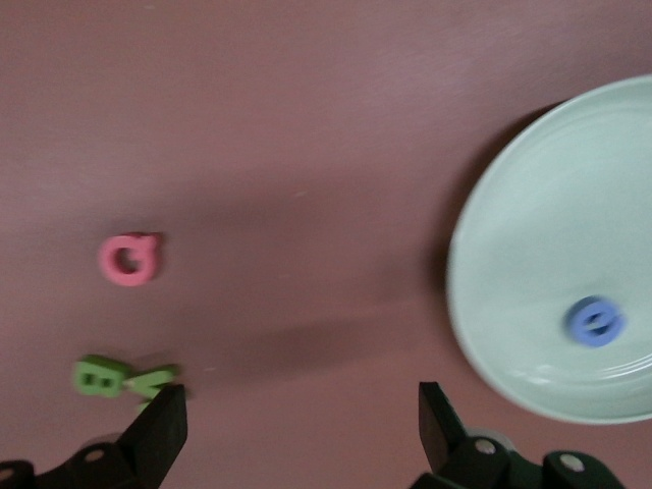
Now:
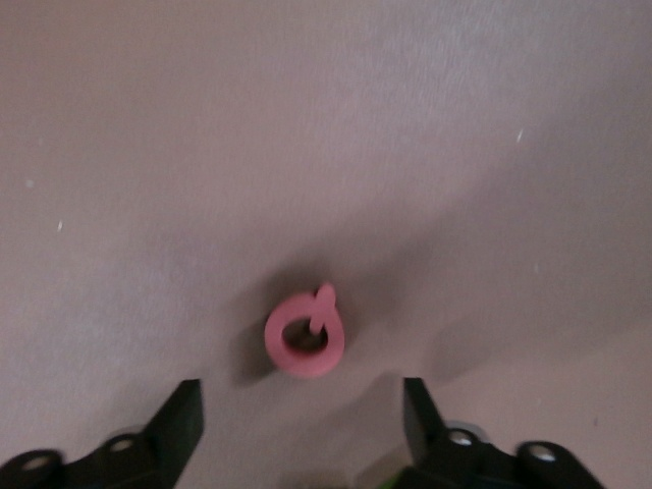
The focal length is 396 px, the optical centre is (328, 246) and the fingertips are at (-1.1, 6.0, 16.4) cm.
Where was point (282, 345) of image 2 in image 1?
[108, 262]
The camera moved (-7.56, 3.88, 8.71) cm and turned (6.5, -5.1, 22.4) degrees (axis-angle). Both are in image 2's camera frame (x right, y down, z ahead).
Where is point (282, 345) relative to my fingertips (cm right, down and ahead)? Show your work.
Same point in image 1: (108, 262)
Lens distortion: small
With the camera's turn undone = (108, 262) rotated by (-6.5, 5.1, -22.4) degrees = (177, 379)
Disparity in x = 177 − 282 = -105 px
Pixels from centre = 177 − 328 = -151 px
Depth = (focal length × move right − pixels from centre × move ahead) / disparity = (396 × (-7.56) − (-151) × 8.71) / (-105) = (-2993.76 − (-1315.21)) / (-105) = -1678.55 / (-105) = 16.0 cm
Right of the camera = (x − centre x) × depth / focal length = (282 − 328) × 16.0 / 396 = -1.9 cm
Down from the camera = (y − centre y) × depth / focal length = (345 − 246) × 16.0 / 396 = 4.0 cm
Offset = (right, down, depth) − fingertips = (-1.9, 4.0, 16.0) − (-1.1, 6.0, 16.4) = (-0.8, -2.0, -0.4) cm
Between the fingers? no
